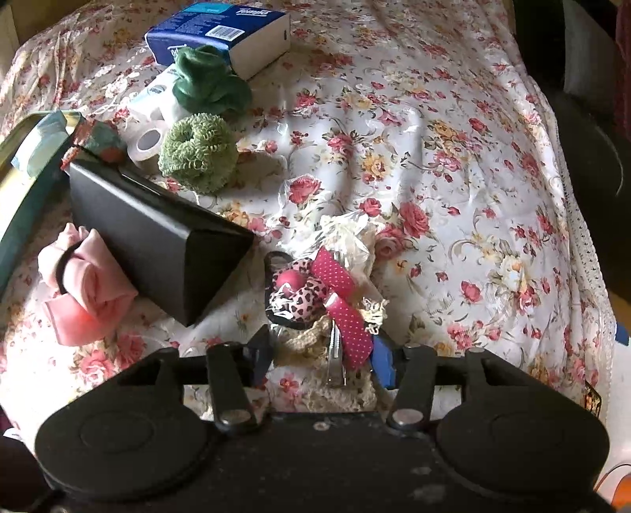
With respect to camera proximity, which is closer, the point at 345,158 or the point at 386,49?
the point at 345,158

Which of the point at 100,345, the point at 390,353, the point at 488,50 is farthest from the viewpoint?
the point at 488,50

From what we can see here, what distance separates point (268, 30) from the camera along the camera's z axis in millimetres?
233

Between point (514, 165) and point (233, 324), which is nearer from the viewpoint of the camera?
point (233, 324)

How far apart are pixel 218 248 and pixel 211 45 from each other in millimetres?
218

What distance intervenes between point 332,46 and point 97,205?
32.6 cm

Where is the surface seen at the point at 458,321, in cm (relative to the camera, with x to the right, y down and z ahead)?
(8.4, 3.8, 16.8)

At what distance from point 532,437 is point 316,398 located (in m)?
0.120

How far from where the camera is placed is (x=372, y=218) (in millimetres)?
198

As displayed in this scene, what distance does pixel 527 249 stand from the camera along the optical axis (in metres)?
0.193

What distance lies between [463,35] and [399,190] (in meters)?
0.502

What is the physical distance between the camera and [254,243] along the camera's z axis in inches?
7.55

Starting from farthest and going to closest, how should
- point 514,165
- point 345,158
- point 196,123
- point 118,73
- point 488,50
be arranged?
1. point 488,50
2. point 118,73
3. point 514,165
4. point 345,158
5. point 196,123

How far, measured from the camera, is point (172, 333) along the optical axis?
0.160 metres

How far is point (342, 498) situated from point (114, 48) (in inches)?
21.87

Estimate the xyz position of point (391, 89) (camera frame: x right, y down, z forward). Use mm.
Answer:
(72, -183, 271)

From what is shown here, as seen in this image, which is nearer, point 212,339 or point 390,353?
point 390,353

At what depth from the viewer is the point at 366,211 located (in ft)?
0.660

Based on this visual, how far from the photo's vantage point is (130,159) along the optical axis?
216 mm

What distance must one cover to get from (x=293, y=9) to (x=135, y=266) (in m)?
0.493

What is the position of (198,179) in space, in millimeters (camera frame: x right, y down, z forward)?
(-90, -58, 193)

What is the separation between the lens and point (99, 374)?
13.9cm

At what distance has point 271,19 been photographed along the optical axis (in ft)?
0.744
